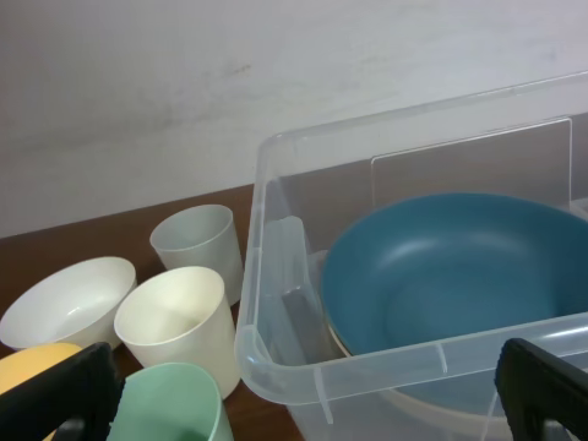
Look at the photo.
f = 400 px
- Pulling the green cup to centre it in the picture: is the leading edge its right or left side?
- right
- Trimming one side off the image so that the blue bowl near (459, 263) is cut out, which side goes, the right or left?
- right
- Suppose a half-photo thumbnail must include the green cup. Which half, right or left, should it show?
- left
